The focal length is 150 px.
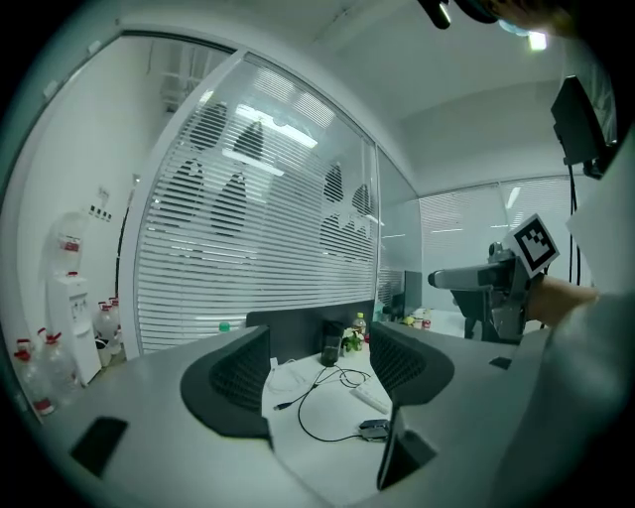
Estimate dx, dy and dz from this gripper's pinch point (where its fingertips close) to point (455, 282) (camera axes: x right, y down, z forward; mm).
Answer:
(165, -17, 37)

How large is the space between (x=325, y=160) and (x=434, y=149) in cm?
212.3

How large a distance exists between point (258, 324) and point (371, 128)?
1.720 metres

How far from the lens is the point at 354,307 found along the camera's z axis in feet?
2.615

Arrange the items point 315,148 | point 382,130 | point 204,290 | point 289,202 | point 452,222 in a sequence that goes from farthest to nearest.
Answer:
point 452,222, point 382,130, point 315,148, point 289,202, point 204,290

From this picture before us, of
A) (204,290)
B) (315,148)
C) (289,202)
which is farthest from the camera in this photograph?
(315,148)

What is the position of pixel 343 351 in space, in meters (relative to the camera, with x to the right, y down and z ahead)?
(0.121, 0.464, 0.627)

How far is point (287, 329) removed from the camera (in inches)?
21.11

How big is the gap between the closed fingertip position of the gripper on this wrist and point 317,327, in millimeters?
589

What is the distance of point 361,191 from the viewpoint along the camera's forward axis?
1018 mm

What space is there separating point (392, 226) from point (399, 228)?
0.566 ft

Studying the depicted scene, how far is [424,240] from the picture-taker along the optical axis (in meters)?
1.859

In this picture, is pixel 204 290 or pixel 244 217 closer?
pixel 204 290

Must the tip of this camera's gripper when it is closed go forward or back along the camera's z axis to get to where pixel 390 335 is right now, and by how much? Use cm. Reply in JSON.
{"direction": "back", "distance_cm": 4.3}

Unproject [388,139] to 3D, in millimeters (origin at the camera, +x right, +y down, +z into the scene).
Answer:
(794, -1295, 1359)

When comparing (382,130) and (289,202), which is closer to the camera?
(289,202)

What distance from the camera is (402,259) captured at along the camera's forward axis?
1.389 metres

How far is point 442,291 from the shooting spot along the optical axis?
62.72 inches

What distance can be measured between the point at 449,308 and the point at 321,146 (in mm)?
2227

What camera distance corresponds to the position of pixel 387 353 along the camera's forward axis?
67mm

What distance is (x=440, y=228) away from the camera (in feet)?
5.562

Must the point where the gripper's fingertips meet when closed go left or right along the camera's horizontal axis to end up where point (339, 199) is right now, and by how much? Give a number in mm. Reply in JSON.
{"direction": "right", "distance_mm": 124}

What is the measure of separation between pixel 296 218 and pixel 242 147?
1.308ft

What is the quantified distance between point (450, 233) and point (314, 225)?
1.948 metres

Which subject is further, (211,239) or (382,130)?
(382,130)

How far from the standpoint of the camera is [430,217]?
1807mm

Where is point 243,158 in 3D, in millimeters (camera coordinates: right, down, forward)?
(-311, -399, 525)
